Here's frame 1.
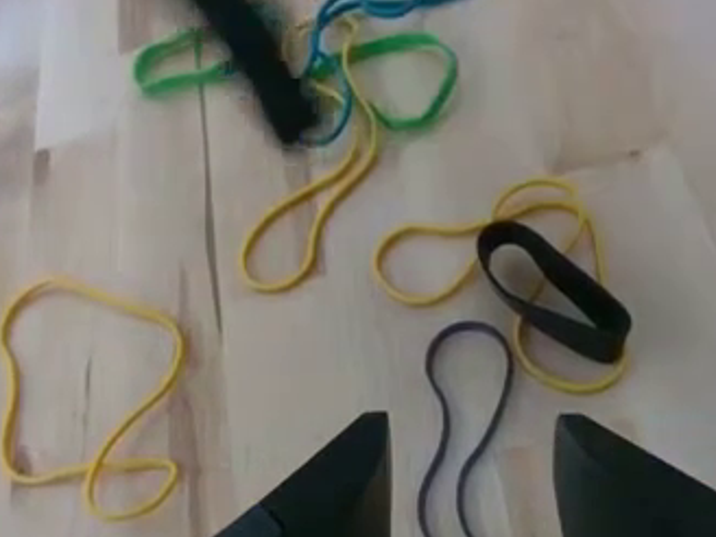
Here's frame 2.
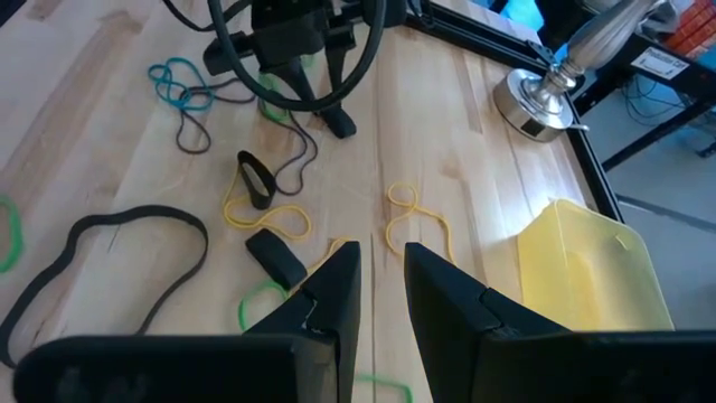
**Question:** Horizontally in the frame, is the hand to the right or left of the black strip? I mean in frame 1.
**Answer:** left

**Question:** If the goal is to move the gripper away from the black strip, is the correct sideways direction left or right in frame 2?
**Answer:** right

